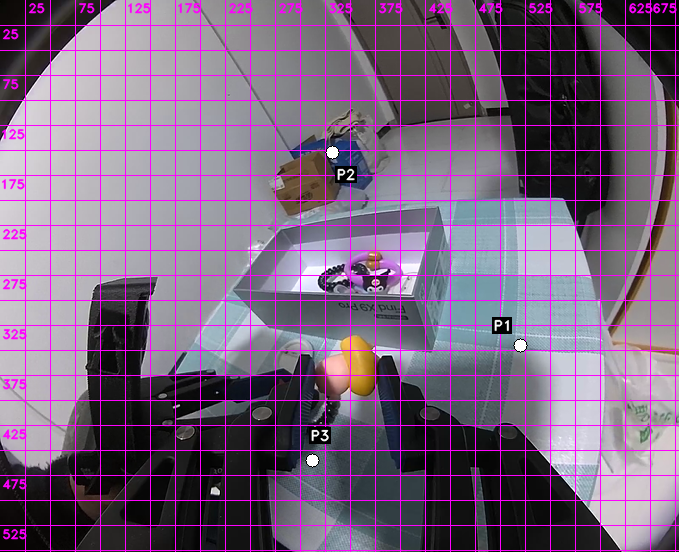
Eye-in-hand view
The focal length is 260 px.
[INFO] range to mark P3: 15.9 cm.
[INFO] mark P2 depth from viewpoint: 118.9 cm.
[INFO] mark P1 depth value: 15.1 cm.
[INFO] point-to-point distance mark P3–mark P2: 133.3 cm.
